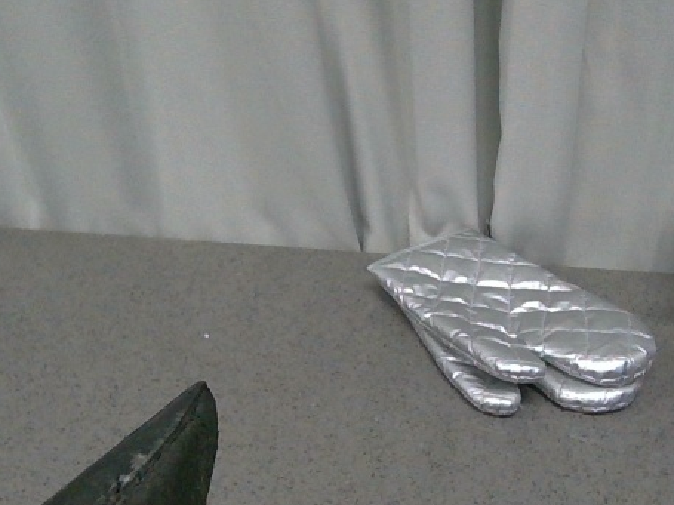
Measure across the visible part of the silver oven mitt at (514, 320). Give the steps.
Physical size ~ 27.1 cm
Opposite edges: (392, 255), (633, 383)
Size in pixels = sqrt((633 - 392)**2 + (383 - 255)**2) = 273 px
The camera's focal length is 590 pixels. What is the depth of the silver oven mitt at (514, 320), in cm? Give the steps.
Depth = focal length * physical size / size in pixels = 590 * 27.1 / 273 = 58.6 cm
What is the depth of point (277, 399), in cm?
50.2
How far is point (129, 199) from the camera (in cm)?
70.8
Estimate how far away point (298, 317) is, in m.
0.602
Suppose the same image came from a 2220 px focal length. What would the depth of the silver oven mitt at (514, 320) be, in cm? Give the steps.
Depth = focal length * physical size / size in pixels = 2220 * 27.1 / 273 = 220.4 cm
